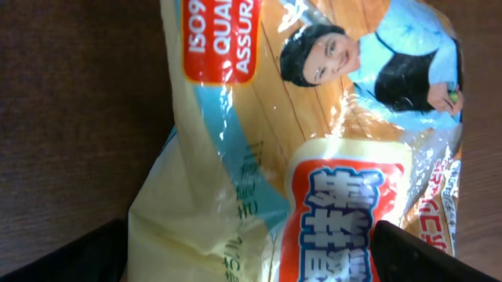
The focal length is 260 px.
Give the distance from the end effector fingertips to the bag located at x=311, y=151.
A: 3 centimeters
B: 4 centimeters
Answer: B
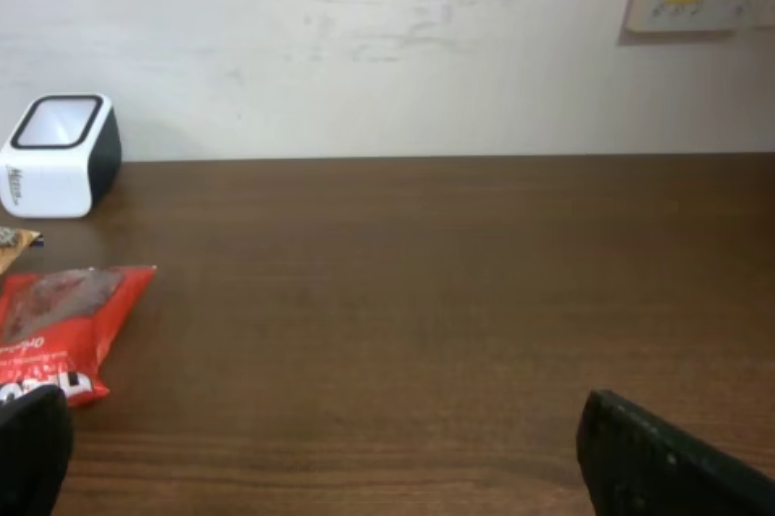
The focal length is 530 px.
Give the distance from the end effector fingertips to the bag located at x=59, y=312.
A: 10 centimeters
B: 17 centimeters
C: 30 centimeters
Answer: C
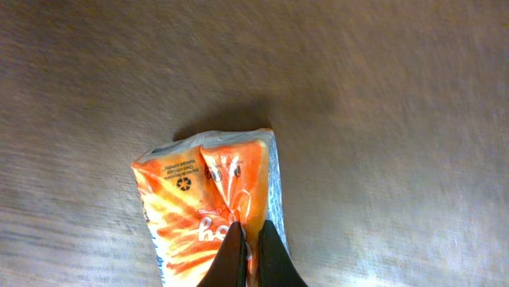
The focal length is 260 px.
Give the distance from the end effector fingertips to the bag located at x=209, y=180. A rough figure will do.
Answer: 3 centimeters
